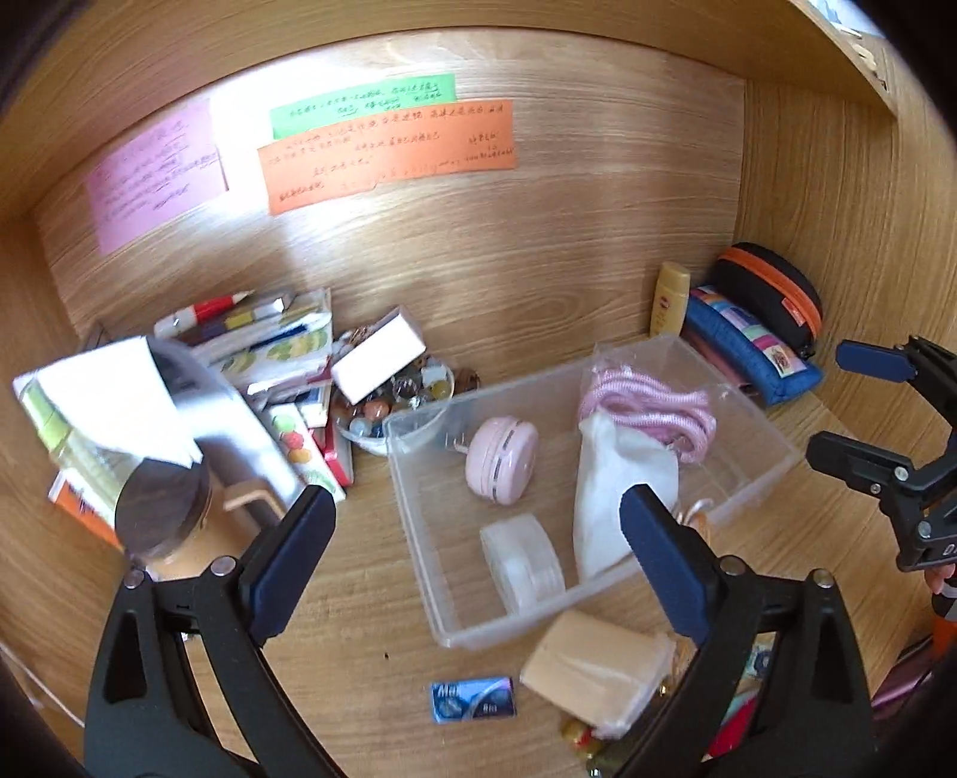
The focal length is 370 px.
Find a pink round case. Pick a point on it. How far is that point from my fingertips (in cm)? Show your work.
Where the fingertips would meet: at (478, 483), depth ≈ 13.1 cm
Pink round case: at (500, 460), depth ≈ 23.5 cm
Ahead = object depth − fingertip depth = 23.5 − 13.1 = 10.4 cm
Right of the fingertips ≈ 1.4 cm
Down from the fingertips ≈ 1.3 cm
Straight-line distance = √(ahead² + right² + down²) = √(10.4² + 1.4² + 1.3²) = 10.6 cm
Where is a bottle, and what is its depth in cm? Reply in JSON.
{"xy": [669, 303], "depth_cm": 36.4}
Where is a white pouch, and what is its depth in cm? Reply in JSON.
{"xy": [619, 458], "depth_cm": 19.7}
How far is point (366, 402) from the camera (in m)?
0.281
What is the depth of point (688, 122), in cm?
27.3
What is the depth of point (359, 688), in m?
0.169
